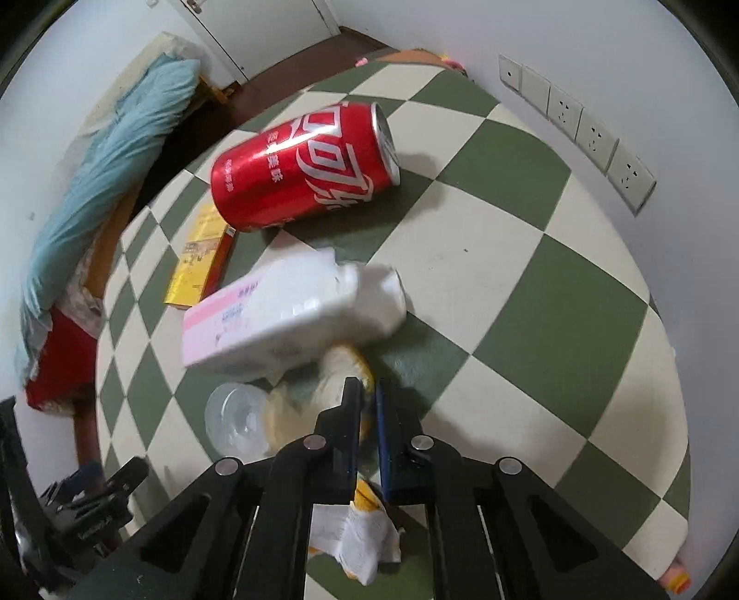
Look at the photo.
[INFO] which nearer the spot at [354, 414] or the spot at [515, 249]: the spot at [354, 414]
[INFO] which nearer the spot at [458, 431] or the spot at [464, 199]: the spot at [458, 431]
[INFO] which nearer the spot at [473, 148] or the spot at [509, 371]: the spot at [509, 371]
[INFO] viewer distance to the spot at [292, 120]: 0.131 metres
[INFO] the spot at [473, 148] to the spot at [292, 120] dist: 0.117 metres
